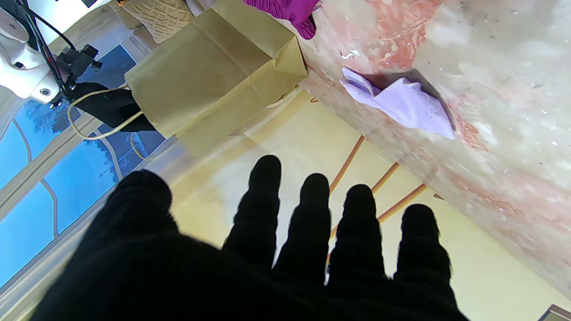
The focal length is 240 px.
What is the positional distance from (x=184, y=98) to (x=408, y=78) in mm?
345

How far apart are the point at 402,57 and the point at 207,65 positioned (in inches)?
12.91

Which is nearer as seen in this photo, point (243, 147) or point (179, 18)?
point (243, 147)

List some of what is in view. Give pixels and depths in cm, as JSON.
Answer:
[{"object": "crumpled lavender sock", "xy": [401, 104], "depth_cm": 26.1}]

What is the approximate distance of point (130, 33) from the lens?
0.844 meters

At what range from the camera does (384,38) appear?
0.779 feet

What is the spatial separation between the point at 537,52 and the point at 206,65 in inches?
16.80

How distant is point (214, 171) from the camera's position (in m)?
0.618

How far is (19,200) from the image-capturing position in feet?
2.017

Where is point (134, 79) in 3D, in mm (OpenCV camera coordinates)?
(-292, -149, 463)

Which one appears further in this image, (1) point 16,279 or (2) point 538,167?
(1) point 16,279

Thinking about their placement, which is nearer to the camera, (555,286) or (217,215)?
(555,286)

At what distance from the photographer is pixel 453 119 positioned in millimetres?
245

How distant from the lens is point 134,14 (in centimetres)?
86.9

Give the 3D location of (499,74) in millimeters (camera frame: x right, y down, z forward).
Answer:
(149, -58, 169)

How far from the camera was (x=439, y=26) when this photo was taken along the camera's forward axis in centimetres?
17.8

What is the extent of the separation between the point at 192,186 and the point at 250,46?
1.201ft

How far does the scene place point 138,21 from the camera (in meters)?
0.868
